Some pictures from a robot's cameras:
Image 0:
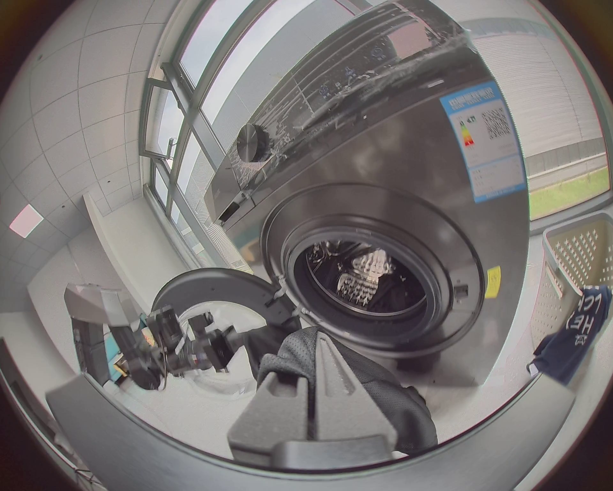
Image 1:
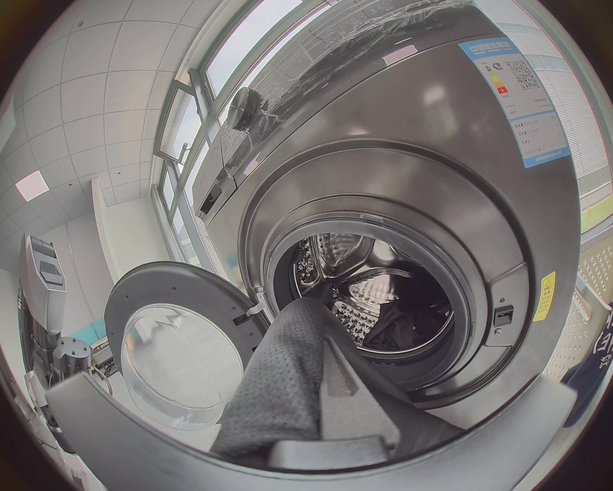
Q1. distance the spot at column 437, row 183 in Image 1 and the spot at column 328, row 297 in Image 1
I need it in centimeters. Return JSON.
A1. {"answer_cm": 50.0}

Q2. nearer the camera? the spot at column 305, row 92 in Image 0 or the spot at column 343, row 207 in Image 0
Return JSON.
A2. {"answer": "spot at column 305, row 92 in Image 0"}

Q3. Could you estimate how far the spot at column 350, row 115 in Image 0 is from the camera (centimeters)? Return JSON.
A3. {"answer_cm": 14.1}

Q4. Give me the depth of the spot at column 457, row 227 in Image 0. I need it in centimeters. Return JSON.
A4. {"answer_cm": 14.8}

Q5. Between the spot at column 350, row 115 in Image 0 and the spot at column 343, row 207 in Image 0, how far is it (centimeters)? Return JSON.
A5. {"answer_cm": 11.7}

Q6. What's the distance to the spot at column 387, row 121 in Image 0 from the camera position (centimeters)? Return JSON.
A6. {"answer_cm": 13.0}

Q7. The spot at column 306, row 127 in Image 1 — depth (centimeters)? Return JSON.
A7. {"answer_cm": 14.5}

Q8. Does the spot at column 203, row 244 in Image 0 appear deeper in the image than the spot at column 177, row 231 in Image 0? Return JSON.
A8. {"answer": false}

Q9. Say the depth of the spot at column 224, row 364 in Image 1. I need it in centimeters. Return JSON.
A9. {"answer_cm": 27.0}

